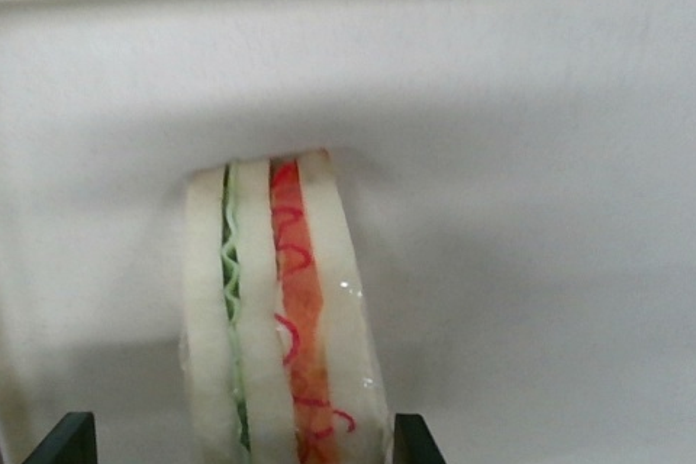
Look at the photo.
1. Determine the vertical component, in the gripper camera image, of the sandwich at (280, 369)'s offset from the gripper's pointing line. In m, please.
up by 0.023 m
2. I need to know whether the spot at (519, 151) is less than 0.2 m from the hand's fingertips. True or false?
true
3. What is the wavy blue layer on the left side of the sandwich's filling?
The wavy layer on the left is green rather than blue, and it resembles lettuce.
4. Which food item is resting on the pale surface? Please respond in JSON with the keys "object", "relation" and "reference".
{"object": "sandwich", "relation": "on", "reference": "pale surface"}
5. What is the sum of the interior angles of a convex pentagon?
The interior angles of a convex pentagon sum to 540 degrees.
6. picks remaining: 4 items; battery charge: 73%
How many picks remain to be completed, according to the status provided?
There are 4 items remaining to be picked.
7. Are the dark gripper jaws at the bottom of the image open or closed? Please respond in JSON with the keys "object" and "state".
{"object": "gripper jaws", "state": "open"}
